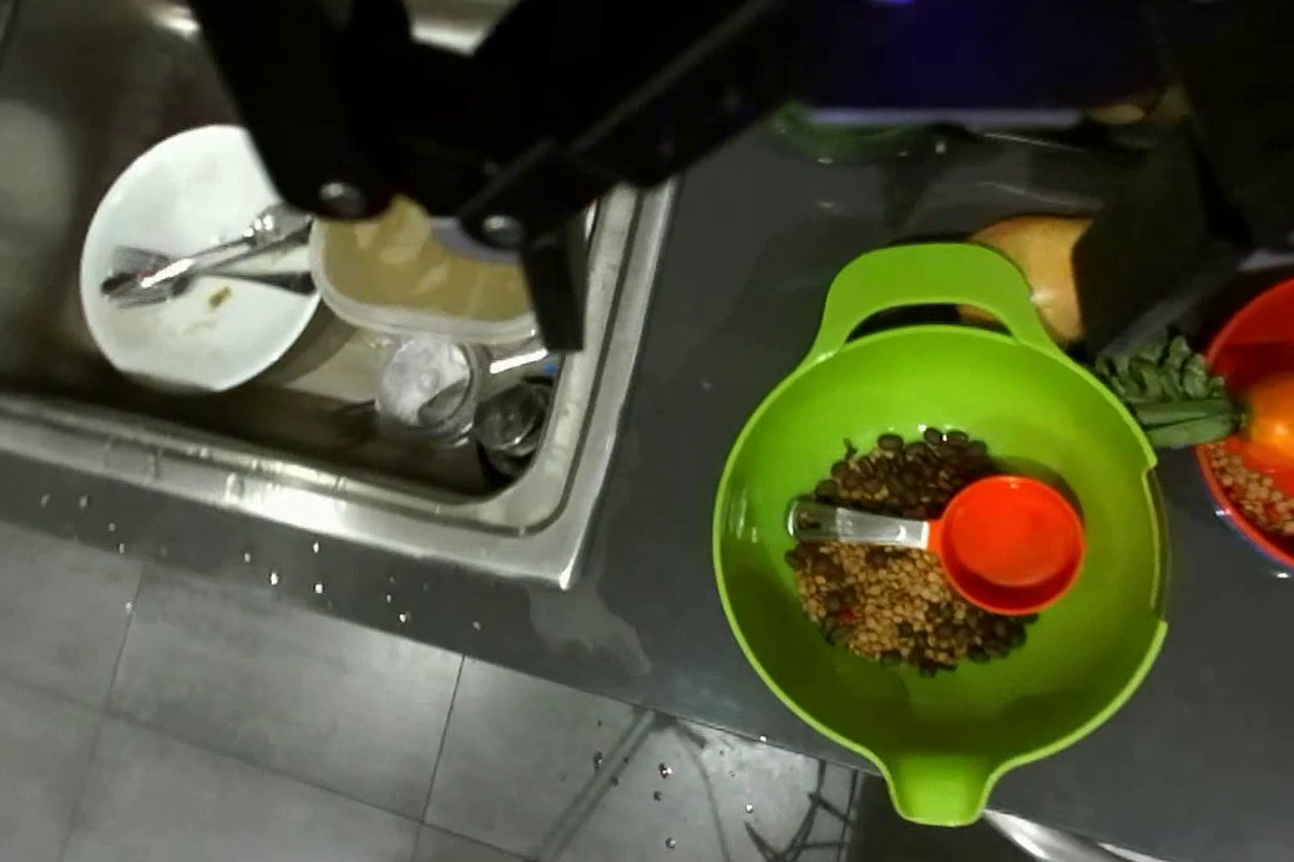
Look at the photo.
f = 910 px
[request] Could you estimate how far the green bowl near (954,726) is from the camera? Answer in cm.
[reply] 44.5
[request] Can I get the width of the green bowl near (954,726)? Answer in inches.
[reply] 8.1
